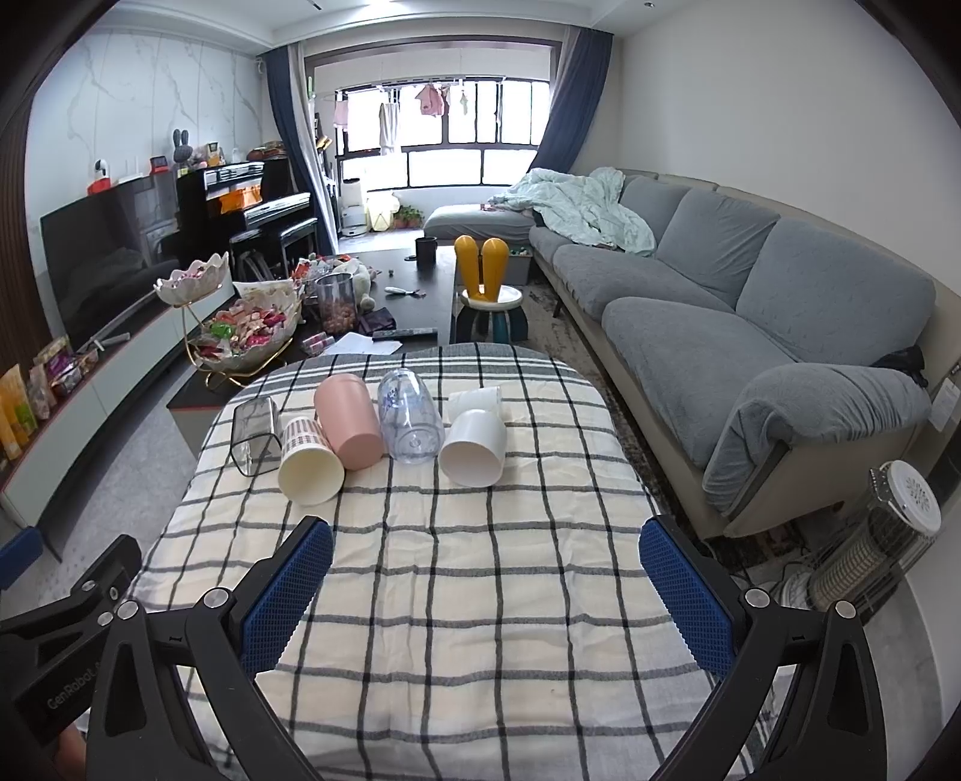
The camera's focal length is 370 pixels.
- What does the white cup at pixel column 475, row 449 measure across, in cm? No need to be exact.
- 6 cm.
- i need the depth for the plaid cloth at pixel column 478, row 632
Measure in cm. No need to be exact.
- 27 cm.
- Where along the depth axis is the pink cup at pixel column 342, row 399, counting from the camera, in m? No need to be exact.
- 0.41 m.
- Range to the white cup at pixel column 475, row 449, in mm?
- 361 mm.
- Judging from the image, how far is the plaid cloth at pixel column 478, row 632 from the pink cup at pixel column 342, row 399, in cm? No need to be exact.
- 29 cm.
